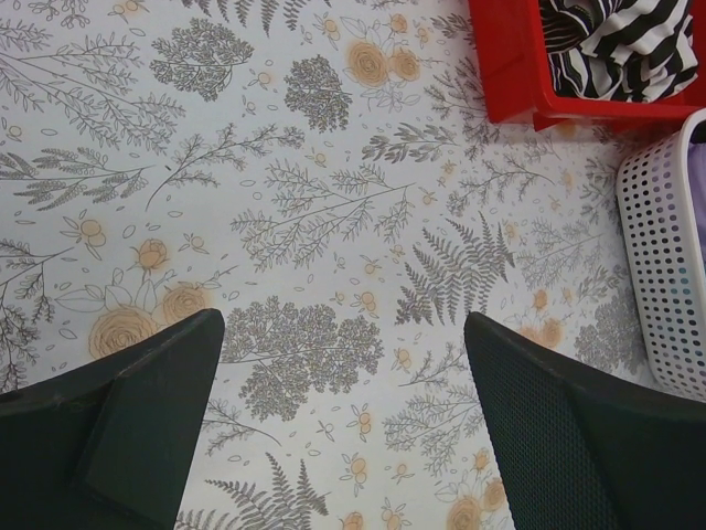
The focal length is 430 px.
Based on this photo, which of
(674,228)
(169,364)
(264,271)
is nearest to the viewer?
(169,364)

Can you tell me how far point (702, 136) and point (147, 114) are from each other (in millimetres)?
577

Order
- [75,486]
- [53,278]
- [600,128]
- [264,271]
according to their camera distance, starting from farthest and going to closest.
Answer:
[600,128], [264,271], [53,278], [75,486]

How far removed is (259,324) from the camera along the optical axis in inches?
12.20

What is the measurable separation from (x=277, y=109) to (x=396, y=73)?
12.4 cm

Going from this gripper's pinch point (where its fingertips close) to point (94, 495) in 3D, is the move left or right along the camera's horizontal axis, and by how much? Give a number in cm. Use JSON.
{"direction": "left", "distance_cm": 4.3}

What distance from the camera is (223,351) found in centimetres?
29.6

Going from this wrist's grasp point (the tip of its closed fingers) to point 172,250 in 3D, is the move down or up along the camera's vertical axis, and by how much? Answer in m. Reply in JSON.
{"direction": "up", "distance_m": 0.030}

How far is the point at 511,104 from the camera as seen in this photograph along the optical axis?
0.400 m

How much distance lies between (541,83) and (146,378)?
1.244ft

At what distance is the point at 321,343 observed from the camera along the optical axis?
33.1 cm

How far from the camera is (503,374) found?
11.1cm

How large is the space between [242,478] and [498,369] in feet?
0.798

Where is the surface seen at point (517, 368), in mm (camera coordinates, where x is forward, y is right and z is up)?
(102, 41, -24)

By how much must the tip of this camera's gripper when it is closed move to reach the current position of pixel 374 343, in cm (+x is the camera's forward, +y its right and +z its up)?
(20.3, 2.6, -4.3)

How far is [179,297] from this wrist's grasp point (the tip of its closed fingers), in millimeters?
174

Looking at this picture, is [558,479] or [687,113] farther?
[687,113]

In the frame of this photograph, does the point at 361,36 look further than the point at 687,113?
No

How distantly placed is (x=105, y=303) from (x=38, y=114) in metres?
0.119

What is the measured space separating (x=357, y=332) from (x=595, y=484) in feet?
0.912

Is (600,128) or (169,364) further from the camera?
(600,128)

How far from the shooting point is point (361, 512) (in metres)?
0.337

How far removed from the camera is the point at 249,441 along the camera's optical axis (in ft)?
0.986

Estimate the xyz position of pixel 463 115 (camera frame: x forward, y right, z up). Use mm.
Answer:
(418, 116, 149)

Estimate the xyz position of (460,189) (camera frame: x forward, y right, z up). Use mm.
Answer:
(409, 110, 75)

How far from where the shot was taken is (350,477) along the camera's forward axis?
33.5 cm

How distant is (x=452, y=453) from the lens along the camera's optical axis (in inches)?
15.10
